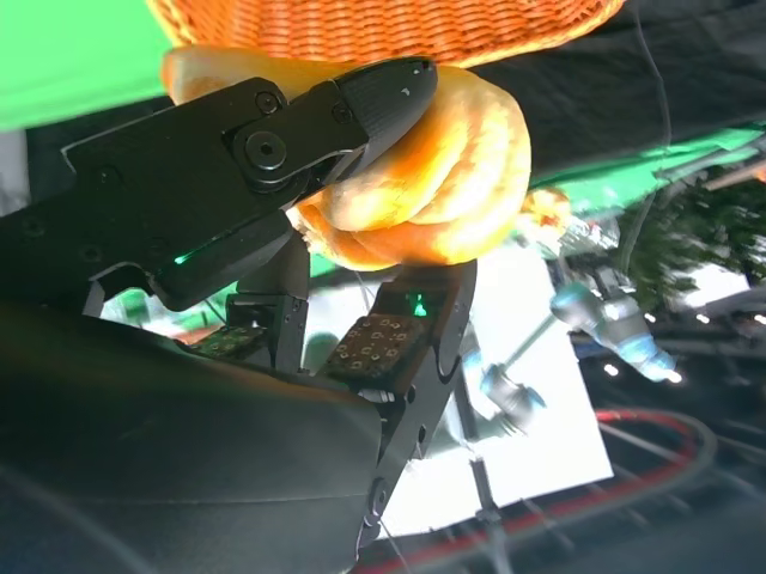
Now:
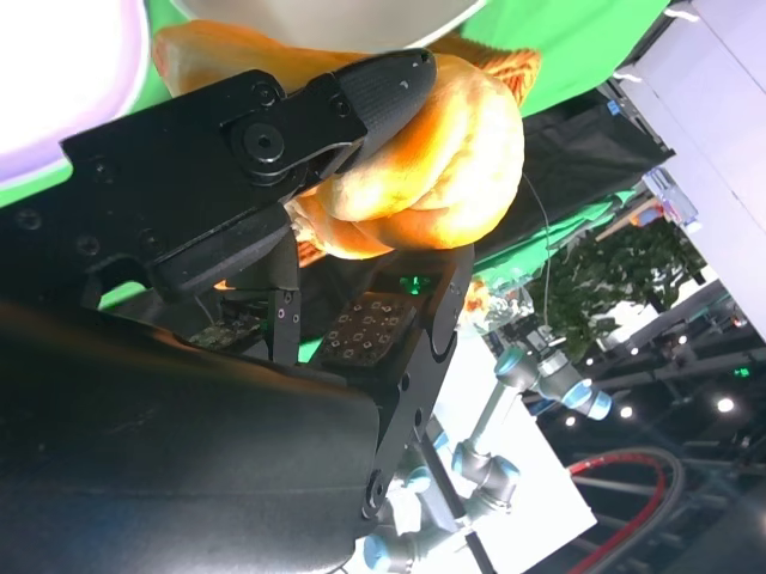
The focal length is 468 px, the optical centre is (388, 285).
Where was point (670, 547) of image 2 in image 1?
[676, 511]
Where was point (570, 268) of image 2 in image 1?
[664, 215]
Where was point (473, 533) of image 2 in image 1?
[480, 461]
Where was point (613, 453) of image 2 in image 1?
[648, 412]
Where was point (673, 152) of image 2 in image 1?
out of view
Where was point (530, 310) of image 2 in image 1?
[614, 243]
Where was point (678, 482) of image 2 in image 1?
[706, 457]
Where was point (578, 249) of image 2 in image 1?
[681, 197]
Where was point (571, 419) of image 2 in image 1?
[615, 368]
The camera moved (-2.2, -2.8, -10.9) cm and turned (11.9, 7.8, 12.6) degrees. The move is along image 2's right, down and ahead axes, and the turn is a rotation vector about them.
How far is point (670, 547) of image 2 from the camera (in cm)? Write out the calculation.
In image 1: (676, 511)
Lens distortion: small
With the camera's turn undone = (676, 511) rotated by (-11.9, -7.8, -12.6) degrees = (674, 552)
Parallax in y = 552 - 547 = 5 px, too small to triangulate
Depth by eye ≈ 407.5 cm
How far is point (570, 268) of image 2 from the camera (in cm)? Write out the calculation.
In image 1: (664, 215)
Lens distortion: small
With the camera's turn undone = (664, 215) rotated by (-11.9, -7.8, -12.6) degrees = (570, 266)
Parallax in y = 266 - 268 = -2 px, too small to triangulate
Depth by eye ≈ 478.8 cm
